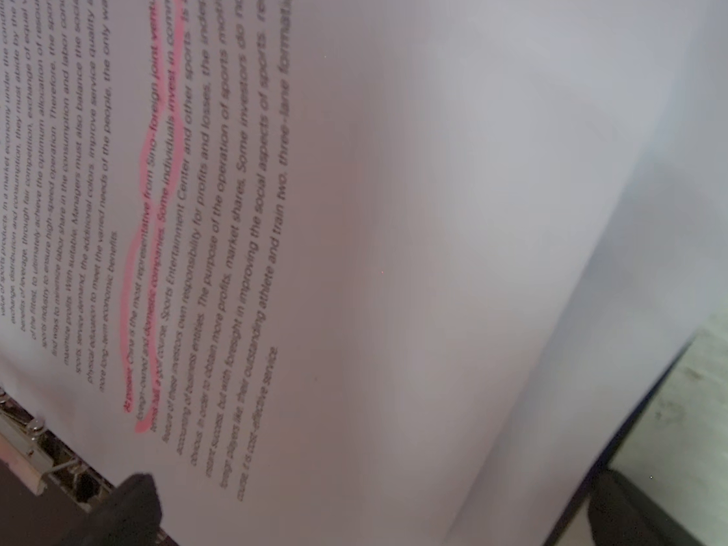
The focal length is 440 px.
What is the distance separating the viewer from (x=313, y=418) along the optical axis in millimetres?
121

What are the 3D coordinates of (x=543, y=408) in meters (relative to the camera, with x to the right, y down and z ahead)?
(0.038, 0.027, 0.094)

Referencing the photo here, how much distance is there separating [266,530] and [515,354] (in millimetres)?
98

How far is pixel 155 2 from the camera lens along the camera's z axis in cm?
11.0

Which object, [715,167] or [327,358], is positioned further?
[327,358]

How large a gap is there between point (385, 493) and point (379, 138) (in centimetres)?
8.5

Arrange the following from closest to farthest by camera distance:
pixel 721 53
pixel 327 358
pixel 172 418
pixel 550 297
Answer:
pixel 721 53
pixel 550 297
pixel 327 358
pixel 172 418

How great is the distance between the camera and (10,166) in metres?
0.152

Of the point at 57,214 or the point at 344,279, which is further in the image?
the point at 57,214

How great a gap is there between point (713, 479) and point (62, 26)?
0.630 ft

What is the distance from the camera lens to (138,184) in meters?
0.128

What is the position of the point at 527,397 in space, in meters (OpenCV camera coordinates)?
(0.035, 0.025, 0.095)

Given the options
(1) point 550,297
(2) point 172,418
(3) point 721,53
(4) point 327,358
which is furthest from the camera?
(2) point 172,418

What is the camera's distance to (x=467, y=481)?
10.6 cm

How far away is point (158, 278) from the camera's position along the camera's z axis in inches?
5.28

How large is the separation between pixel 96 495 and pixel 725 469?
199mm

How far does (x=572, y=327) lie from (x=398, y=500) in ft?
0.206

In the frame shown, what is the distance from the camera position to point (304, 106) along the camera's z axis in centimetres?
9.9

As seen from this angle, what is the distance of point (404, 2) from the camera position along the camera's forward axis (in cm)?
8.4

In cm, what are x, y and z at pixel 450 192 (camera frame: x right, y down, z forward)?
(1.8, -1.6, 9.0)

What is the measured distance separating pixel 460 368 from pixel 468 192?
1.46 inches

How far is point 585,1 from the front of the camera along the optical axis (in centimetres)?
7.2

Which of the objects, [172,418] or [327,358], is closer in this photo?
[327,358]
